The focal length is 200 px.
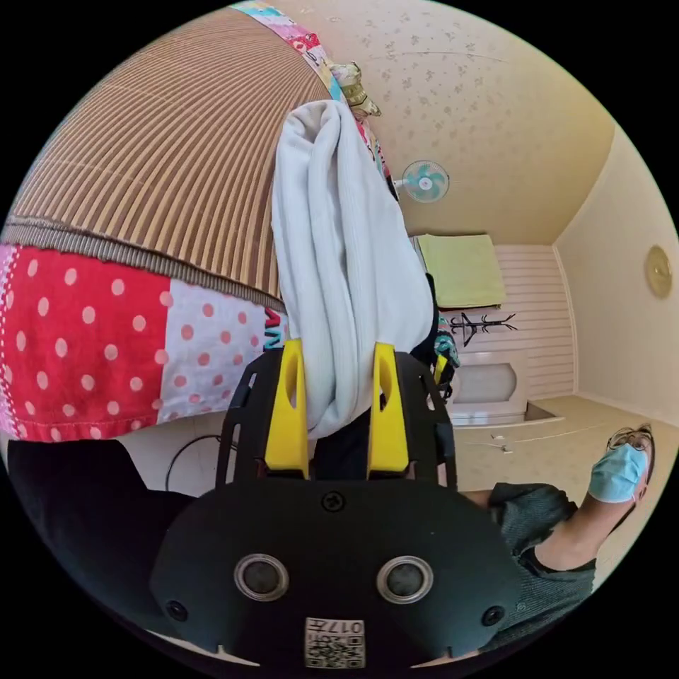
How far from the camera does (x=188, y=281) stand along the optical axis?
10.4 cm

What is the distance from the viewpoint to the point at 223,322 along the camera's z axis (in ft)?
0.433

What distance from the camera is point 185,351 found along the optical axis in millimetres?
106

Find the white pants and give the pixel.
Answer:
(339,269)

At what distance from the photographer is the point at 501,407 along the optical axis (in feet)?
6.709

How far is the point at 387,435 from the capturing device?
0.071m

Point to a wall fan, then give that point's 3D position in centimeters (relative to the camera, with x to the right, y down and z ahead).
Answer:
[426,181], at (64.4, -125.5, 113.0)

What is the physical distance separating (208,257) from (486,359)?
9.341 ft

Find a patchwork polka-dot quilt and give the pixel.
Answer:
[85, 339]

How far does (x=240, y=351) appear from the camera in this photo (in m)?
0.149

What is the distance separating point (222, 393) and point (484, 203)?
2533 millimetres

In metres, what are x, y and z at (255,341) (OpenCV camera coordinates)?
(-0.073, -0.004, 0.163)

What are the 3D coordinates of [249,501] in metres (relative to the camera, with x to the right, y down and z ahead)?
(-0.027, 0.044, 0.044)

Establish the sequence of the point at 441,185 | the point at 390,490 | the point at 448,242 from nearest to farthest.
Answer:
the point at 390,490, the point at 441,185, the point at 448,242

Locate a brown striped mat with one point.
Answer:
(163, 163)

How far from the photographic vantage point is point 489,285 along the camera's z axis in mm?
1888

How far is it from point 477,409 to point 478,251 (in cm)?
198.8

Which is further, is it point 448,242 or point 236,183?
point 448,242

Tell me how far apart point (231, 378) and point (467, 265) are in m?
2.599

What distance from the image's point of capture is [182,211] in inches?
3.64

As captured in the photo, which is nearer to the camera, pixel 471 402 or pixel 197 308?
pixel 197 308
